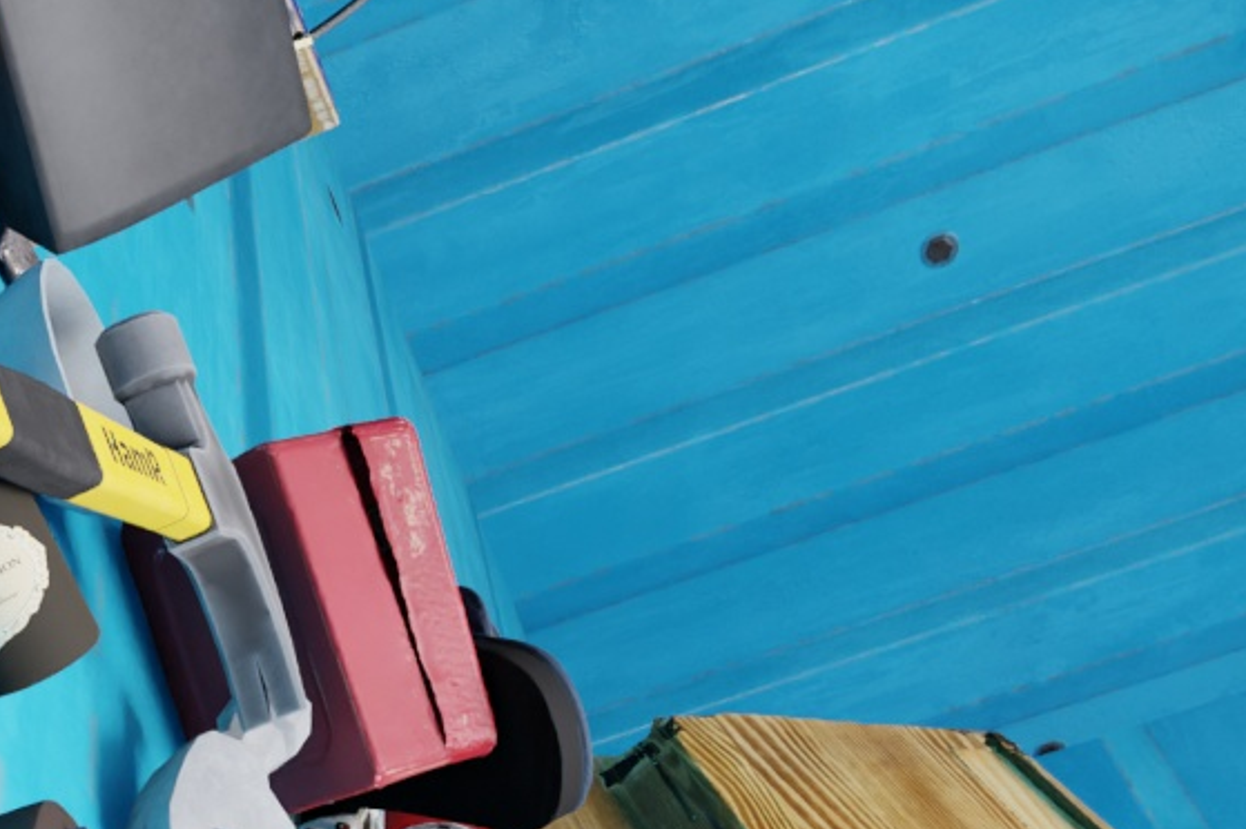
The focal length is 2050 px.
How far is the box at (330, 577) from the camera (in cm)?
89.8
